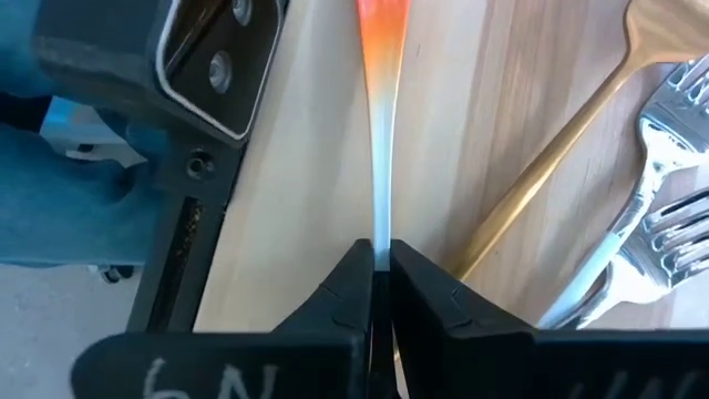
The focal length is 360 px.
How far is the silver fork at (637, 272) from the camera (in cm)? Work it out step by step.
Real span ≈ 1.8 cm
Opposite edges: (621, 247), (655, 300)
Apparent span = √((655 − 621)² + (300 − 247)²) = 63 px
Depth = focal length × real span ÷ apparent span = 360 × 1.8 ÷ 63 = 10.3 cm
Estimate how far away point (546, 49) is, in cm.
11.4
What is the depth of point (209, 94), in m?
0.081
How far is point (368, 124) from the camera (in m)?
0.112
